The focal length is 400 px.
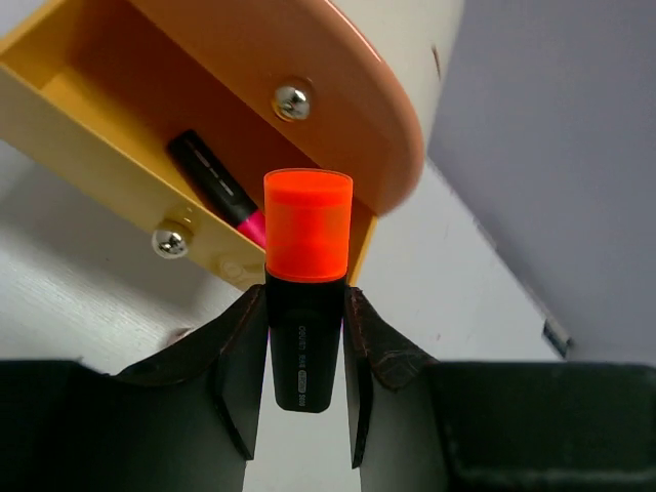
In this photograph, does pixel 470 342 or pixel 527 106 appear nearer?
pixel 527 106

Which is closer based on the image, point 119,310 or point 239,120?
point 239,120

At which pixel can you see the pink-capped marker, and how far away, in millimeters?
[214, 186], 281 millimeters

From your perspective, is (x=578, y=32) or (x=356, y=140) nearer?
(x=356, y=140)

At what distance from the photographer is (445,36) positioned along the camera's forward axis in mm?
256

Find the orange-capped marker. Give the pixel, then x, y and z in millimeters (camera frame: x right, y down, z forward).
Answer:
(308, 224), at (-4, -7, 115)

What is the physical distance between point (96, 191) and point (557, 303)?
828mm

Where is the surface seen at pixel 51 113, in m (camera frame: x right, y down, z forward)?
(-0.121, -0.062, 0.179)

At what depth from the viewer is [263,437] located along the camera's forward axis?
1.291ft

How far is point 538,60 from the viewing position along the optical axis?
1.557 feet

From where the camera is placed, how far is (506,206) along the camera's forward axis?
661 mm

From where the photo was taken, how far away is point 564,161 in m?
0.56

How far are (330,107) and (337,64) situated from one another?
0.086 feet

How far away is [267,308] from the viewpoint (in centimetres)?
14.1

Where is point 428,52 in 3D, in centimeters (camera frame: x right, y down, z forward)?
(6.3, -11.4, 23.0)

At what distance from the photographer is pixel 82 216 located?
12.90 inches

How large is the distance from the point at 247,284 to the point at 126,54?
6.77 inches

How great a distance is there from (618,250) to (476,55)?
0.39 meters

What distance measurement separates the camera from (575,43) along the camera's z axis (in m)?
0.44

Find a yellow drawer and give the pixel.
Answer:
[82,113]
